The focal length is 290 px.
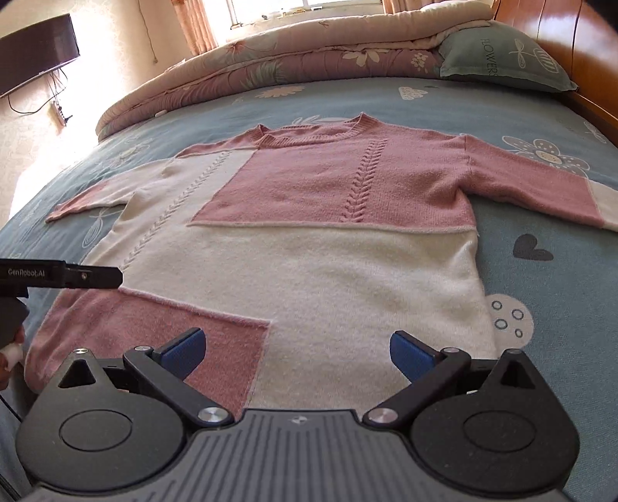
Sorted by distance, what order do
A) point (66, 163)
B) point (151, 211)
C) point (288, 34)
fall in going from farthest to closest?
1. point (66, 163)
2. point (288, 34)
3. point (151, 211)

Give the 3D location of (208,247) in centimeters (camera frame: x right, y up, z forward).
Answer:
(-8.7, 1.7, 26.5)

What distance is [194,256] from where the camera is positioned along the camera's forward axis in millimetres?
257

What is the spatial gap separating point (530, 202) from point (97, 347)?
428 millimetres

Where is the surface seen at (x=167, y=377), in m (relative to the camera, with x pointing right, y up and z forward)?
(-0.037, -0.031, 0.070)

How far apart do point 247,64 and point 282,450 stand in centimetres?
111.3

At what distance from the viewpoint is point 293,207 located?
27.7 centimetres

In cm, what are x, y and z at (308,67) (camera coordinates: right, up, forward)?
(2.8, 64.8, 78.3)

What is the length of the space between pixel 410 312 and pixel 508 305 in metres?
0.076

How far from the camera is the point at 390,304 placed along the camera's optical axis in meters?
0.183

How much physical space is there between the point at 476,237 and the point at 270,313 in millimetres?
169

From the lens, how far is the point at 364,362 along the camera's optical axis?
16.0 cm

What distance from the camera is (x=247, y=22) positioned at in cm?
187.7

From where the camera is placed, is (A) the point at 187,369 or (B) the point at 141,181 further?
(B) the point at 141,181

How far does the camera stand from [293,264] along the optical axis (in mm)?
228

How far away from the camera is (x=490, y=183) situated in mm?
228

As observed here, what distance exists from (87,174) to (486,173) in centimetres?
94.0

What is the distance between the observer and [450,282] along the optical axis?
181 millimetres

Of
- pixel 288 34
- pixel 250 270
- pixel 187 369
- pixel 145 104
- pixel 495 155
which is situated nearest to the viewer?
pixel 187 369

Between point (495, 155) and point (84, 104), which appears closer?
point (495, 155)

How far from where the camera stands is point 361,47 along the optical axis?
28.33 inches

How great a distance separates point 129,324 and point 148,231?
144mm

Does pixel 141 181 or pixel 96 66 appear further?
pixel 96 66
